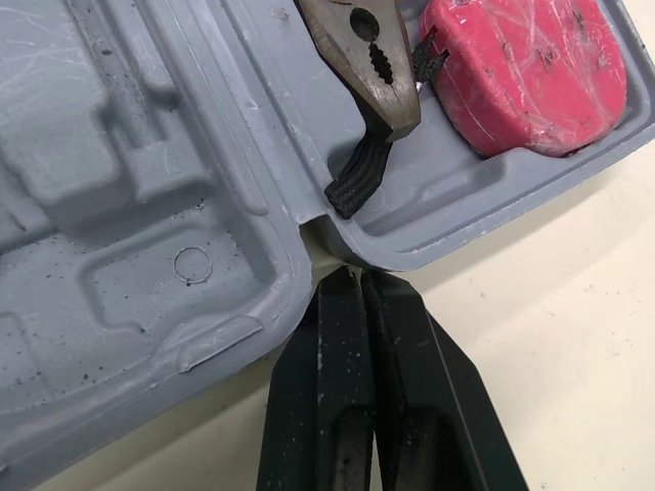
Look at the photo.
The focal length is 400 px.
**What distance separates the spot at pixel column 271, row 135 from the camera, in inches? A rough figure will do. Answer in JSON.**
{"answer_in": 3}

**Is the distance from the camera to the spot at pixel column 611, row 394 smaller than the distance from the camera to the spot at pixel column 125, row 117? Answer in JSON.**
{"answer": false}

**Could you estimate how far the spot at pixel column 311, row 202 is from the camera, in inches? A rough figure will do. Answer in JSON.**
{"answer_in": 3}

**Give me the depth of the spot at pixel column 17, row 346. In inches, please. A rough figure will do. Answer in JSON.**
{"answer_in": 3}

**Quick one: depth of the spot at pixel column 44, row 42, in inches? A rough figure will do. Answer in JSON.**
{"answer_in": 3}

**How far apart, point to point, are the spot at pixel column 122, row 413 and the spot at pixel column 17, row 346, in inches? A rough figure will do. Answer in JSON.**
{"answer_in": 1}

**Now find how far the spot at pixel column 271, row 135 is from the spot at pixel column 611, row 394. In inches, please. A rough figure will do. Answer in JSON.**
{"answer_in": 5}

